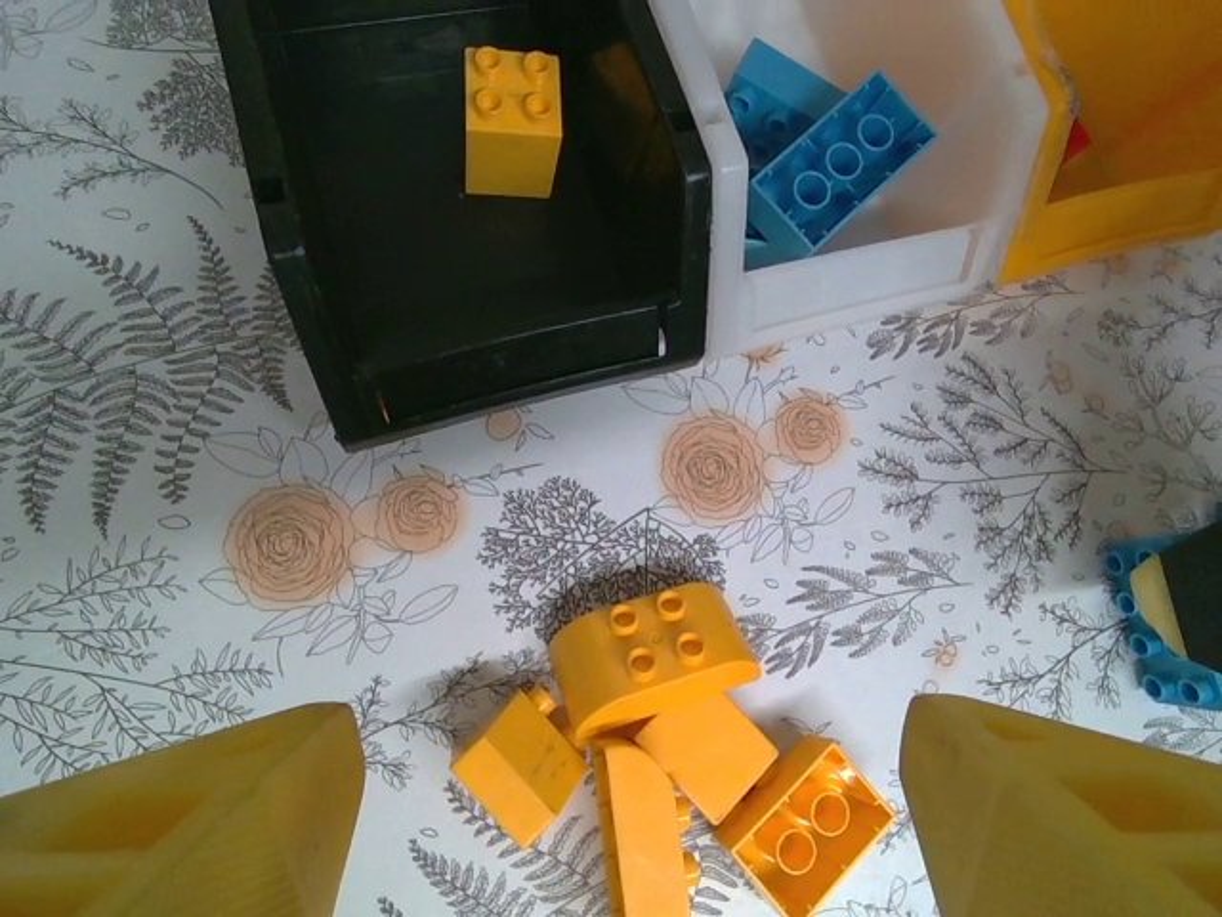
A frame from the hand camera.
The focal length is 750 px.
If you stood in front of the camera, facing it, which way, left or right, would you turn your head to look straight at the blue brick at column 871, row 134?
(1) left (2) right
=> (1)
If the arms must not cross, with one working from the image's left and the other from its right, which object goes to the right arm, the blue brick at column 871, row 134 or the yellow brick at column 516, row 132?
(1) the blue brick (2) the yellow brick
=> (1)
